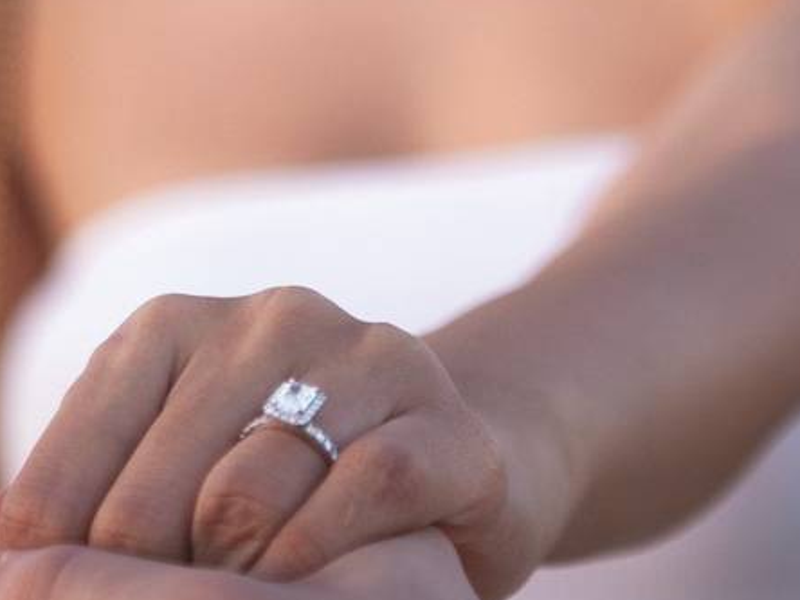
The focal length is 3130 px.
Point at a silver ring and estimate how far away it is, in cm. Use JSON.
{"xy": [296, 415], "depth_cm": 68.5}
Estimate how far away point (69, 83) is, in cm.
111.2
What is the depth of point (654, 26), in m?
1.092
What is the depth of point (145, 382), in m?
0.688
